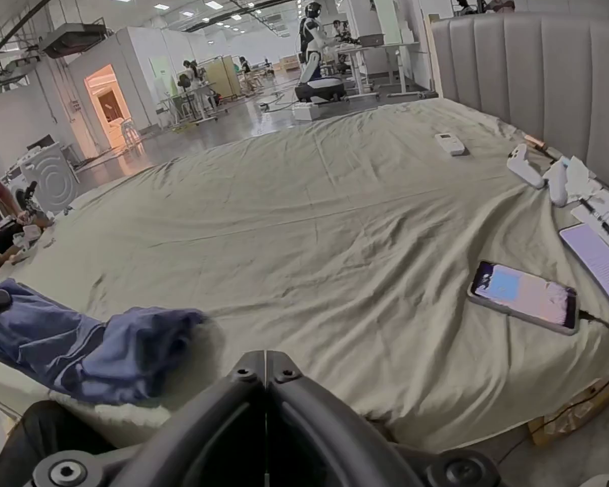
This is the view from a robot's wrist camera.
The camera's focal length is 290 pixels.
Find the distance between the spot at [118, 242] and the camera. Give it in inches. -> Close to 24.8 inches.
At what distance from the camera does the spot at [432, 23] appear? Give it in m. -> Its depth is about 0.887 meters.
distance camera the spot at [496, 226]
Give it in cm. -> Depth: 40.4 centimeters.
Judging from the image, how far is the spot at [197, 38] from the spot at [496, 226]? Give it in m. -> 8.112 meters or so.
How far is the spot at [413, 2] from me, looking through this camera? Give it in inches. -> That's 100.7 inches.
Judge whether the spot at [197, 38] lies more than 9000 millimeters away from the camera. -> No
